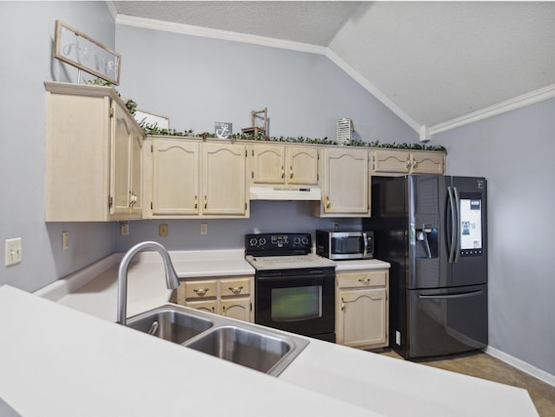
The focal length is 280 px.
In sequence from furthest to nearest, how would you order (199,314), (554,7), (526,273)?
(526,273)
(554,7)
(199,314)

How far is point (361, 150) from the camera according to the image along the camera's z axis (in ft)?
9.69

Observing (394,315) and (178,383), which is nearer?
(178,383)

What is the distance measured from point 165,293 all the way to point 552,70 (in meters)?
3.30

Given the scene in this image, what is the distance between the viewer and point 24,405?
39 centimetres

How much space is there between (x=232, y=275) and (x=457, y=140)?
113 inches

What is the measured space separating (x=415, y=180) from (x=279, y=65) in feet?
6.38

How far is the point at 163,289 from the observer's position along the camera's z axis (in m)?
1.75

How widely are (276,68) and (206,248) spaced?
2163 millimetres

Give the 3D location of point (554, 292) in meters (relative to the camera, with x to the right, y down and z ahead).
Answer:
(2.26, 0.69, 2.31)

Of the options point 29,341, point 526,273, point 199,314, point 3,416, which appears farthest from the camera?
point 526,273

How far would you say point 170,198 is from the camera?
249cm

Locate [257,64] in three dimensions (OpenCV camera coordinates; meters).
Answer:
(-0.23, -1.61, 3.09)

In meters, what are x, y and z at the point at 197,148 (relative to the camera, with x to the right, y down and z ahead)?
(-0.75, -0.56, 2.56)

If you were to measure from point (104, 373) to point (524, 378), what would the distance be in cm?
329

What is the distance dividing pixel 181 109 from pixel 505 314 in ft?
12.4

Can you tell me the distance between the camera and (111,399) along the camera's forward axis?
40cm

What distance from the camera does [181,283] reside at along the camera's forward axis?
226 centimetres

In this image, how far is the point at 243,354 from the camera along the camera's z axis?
110 centimetres

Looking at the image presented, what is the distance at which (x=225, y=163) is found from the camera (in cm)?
262

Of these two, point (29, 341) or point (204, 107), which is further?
point (204, 107)

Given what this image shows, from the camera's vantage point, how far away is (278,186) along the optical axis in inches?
108

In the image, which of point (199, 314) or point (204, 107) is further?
point (204, 107)
